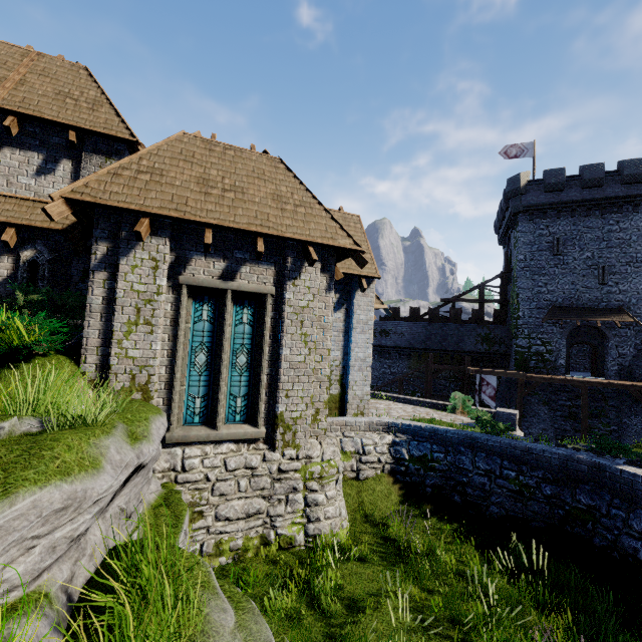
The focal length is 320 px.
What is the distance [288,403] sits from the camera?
850cm

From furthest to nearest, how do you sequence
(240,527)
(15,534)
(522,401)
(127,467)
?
1. (522,401)
2. (240,527)
3. (127,467)
4. (15,534)

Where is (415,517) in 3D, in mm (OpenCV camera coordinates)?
(2789, 5770, 9445)

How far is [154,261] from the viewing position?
24.3 feet

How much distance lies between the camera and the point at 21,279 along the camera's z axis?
8891 millimetres

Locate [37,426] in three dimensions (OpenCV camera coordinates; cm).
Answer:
(-350, 131, 397)

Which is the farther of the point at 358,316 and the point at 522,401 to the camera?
the point at 522,401

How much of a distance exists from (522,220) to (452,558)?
29.1 metres

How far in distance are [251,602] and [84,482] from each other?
2325mm

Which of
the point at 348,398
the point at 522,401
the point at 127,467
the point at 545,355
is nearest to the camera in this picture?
the point at 127,467

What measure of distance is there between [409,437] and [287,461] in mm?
4562

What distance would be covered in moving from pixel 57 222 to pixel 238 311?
5858mm

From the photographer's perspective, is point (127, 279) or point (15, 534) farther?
point (127, 279)

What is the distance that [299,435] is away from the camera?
338 inches

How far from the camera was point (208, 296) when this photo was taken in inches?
320

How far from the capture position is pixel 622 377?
24.8 m

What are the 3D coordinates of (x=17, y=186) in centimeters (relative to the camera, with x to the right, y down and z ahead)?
(-852, -379, 902)

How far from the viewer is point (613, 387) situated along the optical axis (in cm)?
2270

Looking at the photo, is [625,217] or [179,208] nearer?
[179,208]

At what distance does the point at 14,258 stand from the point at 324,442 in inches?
397

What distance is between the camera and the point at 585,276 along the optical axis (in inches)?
1029

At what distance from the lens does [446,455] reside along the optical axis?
33.1 feet

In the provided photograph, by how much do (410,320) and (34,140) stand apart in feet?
99.7
